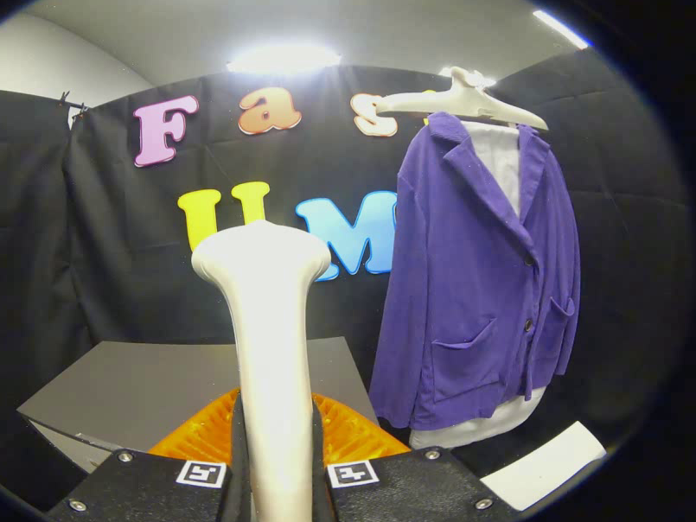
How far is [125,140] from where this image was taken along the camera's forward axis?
0.68 metres

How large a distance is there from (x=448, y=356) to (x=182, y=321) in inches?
32.82

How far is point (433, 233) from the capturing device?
0.41m

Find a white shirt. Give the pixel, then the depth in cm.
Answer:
(499,167), 42.2 cm

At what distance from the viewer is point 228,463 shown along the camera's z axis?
0.06 m

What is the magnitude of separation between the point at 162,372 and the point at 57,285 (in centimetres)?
67.8

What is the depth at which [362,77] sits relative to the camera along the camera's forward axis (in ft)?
3.22

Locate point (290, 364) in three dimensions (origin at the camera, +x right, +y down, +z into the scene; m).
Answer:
(-0.025, 0.056, 0.124)

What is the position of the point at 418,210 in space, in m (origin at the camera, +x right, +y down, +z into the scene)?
(0.108, -0.086, 0.415)

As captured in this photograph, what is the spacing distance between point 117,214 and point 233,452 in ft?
3.26

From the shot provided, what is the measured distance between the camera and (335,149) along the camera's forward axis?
0.95 metres

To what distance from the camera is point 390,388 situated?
1.521 ft

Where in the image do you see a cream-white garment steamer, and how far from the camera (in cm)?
(270, 356), 12.3 cm

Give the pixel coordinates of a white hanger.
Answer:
(461, 101)

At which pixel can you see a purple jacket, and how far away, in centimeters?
[478, 296], 41.8 centimeters

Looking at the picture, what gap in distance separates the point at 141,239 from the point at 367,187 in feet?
2.66

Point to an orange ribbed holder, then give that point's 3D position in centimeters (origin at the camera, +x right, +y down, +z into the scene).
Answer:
(344, 433), at (0.3, 7.8, 9.4)

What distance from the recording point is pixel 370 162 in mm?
985

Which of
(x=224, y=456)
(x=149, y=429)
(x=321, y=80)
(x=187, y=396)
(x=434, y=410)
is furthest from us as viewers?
(x=321, y=80)

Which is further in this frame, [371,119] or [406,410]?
[371,119]

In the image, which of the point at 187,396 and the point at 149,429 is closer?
the point at 149,429

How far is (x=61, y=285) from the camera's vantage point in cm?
57.1

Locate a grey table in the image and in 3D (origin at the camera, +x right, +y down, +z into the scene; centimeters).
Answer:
[148,391], at (-27.8, 22.2, 29.5)
